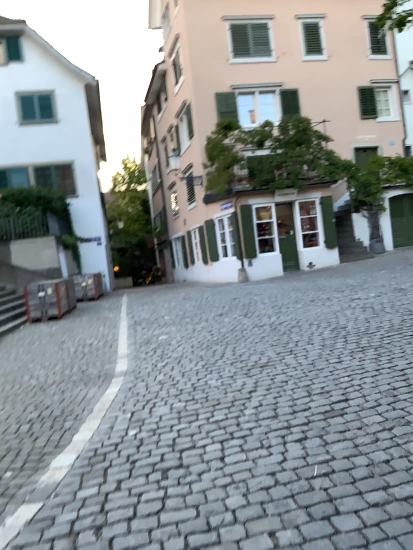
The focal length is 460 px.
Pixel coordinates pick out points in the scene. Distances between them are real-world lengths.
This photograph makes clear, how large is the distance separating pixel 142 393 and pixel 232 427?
4.47ft

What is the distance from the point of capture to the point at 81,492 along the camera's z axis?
277 cm

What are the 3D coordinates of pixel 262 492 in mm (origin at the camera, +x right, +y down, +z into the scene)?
(307, 1203, 2494)

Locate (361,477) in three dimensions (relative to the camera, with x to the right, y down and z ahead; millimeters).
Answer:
(851, 1137, 2527)

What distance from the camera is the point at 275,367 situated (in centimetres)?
468

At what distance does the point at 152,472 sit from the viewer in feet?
9.50

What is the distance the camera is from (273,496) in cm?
244

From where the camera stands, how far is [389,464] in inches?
104

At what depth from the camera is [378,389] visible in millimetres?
3744

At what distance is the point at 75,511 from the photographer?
8.37 feet

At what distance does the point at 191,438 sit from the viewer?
3320 mm

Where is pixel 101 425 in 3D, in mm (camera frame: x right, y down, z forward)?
(-866, 1298, 3838)

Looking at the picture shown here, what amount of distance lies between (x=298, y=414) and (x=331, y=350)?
5.32ft

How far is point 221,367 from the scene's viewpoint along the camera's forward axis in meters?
4.95
